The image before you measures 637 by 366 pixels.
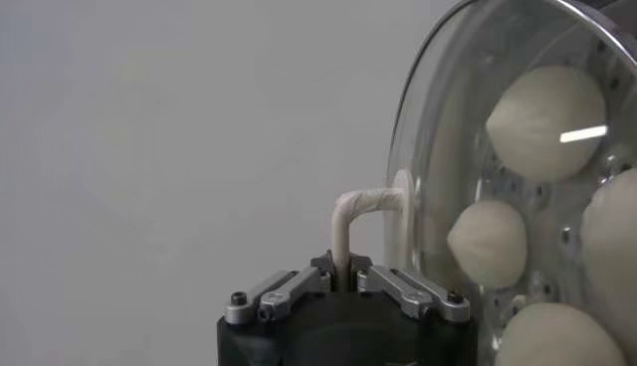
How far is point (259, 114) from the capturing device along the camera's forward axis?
56.0cm

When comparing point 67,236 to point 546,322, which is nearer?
point 546,322

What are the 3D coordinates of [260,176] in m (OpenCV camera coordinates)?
(-0.101, -0.013, 0.556)

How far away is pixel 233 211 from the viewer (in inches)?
21.73

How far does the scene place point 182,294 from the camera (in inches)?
21.37

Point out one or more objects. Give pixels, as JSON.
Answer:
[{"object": "clear glass cover", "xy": [438, 149]}]

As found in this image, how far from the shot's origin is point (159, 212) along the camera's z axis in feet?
1.789

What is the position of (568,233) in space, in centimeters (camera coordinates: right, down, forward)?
(16.7, 3.3, 21.8)

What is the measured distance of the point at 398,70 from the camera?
0.574 m

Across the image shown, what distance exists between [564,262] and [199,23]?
60.3cm

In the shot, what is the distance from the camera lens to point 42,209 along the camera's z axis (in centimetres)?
53.7

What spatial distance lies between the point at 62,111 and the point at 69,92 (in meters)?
0.034

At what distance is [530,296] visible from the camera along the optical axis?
25.0cm

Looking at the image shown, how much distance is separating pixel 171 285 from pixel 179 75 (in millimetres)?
355

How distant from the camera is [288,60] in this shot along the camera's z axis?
56.6 cm

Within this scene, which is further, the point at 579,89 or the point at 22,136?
the point at 22,136

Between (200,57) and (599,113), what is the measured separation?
550 millimetres

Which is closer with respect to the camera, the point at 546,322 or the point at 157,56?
the point at 546,322
